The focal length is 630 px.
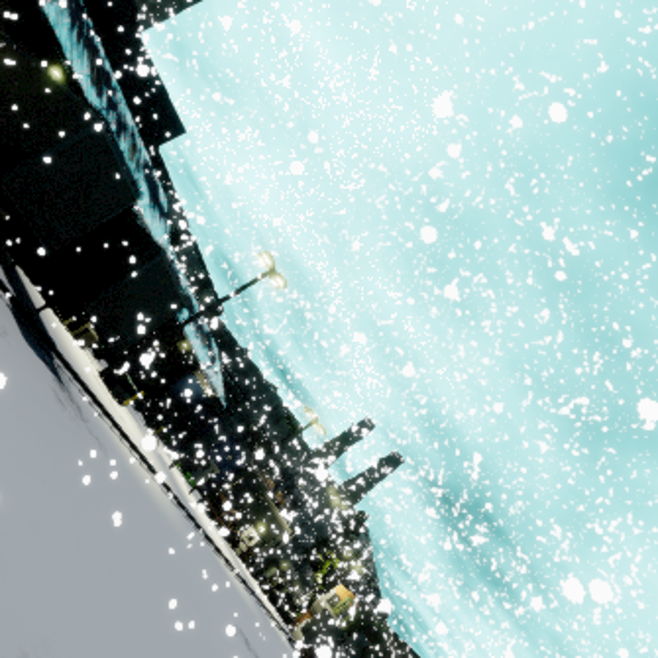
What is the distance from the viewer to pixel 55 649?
7385 millimetres

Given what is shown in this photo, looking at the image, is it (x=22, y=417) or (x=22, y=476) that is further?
(x=22, y=417)

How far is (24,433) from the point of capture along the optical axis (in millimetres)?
11523

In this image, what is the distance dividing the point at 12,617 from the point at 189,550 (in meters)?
20.0

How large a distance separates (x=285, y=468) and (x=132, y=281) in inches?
1992

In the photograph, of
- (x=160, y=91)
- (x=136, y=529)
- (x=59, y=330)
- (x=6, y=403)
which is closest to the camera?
(x=6, y=403)

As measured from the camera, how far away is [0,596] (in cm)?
675

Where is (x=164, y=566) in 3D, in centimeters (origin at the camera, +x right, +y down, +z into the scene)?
(-461, 642, 1775)

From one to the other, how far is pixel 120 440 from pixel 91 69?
50.5ft

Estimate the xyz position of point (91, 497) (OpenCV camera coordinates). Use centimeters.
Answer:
(-521, 359, 1383)

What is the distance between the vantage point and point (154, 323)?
2010cm

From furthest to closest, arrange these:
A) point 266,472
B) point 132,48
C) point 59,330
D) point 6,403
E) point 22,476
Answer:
point 266,472 → point 132,48 → point 59,330 → point 6,403 → point 22,476

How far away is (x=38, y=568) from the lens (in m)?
8.28

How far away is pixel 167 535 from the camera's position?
878 inches

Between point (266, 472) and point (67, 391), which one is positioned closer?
point (67, 391)

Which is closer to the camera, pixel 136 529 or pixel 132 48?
pixel 136 529

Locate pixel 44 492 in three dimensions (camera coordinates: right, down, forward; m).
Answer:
(-4.78, 2.66, 10.56)

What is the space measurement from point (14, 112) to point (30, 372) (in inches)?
255

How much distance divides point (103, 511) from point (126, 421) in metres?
15.7

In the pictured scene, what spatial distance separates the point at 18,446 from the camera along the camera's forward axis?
10625 millimetres

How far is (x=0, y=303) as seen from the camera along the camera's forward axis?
17.0m

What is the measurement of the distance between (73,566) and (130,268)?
34.0ft

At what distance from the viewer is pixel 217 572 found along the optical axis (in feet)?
104
